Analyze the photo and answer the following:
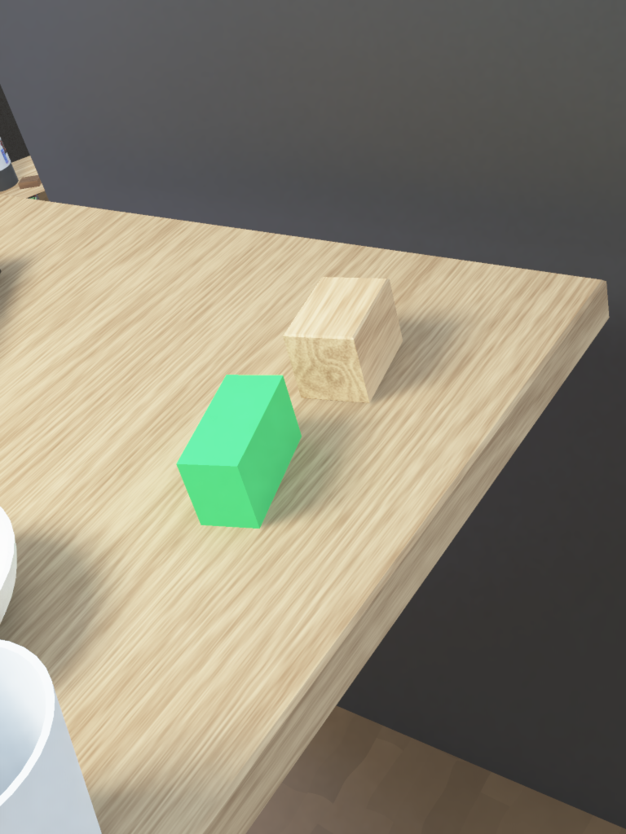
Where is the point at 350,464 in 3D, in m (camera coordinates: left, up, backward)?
(-0.019, -0.025, -0.571)

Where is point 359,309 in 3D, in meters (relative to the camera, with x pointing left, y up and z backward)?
(-0.025, 0.059, -0.599)

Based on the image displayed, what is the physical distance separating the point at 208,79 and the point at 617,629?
0.56m

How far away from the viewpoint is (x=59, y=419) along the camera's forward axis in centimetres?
66.4

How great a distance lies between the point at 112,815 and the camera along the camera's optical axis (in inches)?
17.27

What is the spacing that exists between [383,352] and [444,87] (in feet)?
0.64

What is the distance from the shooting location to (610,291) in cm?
72.6

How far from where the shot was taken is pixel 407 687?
122.4cm

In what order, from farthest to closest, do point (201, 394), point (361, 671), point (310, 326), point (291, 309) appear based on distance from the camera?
point (361, 671), point (291, 309), point (201, 394), point (310, 326)

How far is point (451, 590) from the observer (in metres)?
1.05

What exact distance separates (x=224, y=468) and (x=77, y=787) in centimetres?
17.6

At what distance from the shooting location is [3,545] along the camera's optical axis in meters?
0.54

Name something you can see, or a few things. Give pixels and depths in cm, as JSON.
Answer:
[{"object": "block", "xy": [344, 339], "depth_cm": 58.2}]

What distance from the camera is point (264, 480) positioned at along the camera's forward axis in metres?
0.55

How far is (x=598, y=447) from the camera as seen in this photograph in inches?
32.35

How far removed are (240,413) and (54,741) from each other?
0.22m

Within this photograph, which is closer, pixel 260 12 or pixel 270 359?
pixel 270 359
